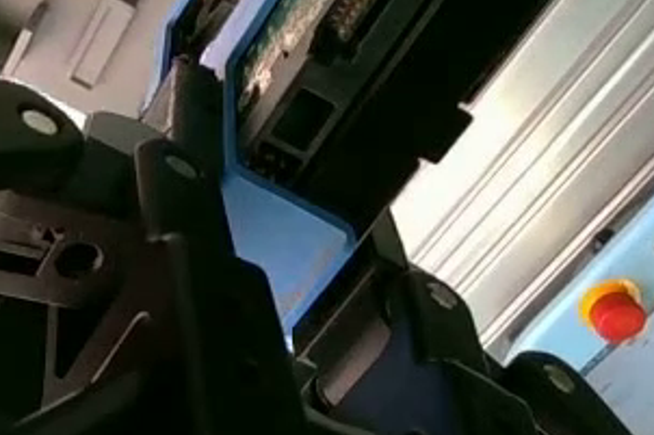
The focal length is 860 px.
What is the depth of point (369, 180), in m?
0.14
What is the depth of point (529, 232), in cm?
53.3
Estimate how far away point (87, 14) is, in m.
0.46
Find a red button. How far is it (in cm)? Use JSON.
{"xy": [618, 314], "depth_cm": 49.0}
